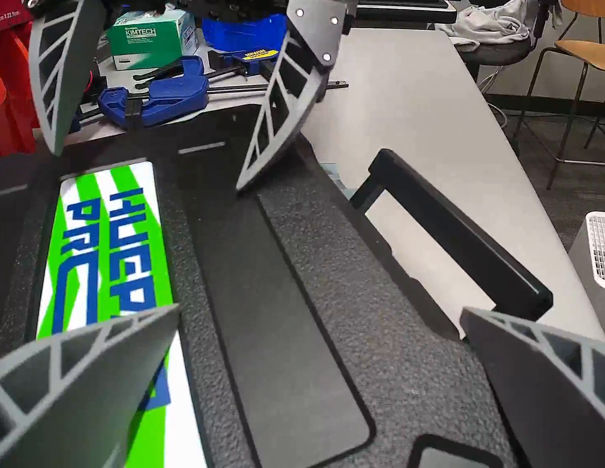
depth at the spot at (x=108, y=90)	48.9 centimetres
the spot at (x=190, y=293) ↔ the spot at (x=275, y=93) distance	9.0 centimetres
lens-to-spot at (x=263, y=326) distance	11.6 centimetres
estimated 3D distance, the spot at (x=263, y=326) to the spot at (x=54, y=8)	16.4 centimetres
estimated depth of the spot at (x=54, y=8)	15.9 centimetres
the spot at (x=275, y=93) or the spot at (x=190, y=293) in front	the spot at (x=190, y=293)
